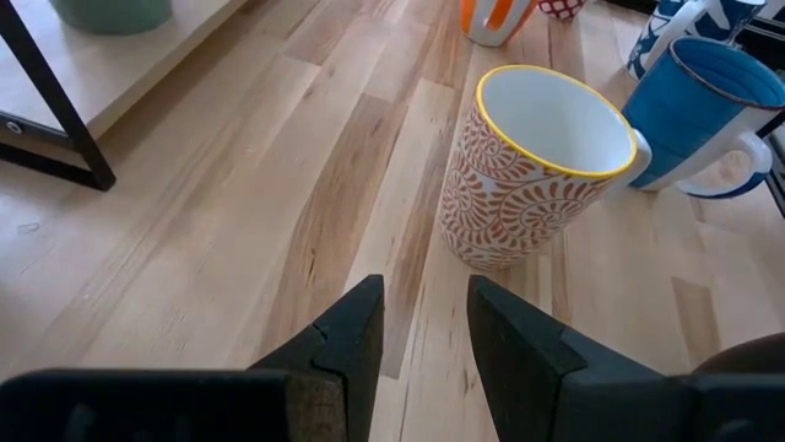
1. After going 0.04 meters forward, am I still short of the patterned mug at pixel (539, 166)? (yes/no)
Yes.
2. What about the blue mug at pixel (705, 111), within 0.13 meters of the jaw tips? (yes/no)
No.
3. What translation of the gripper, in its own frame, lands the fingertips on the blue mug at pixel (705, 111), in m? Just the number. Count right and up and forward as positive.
(0.203, 0.037, 0.186)
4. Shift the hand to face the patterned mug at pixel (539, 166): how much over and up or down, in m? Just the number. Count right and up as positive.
(0.055, 0.019)
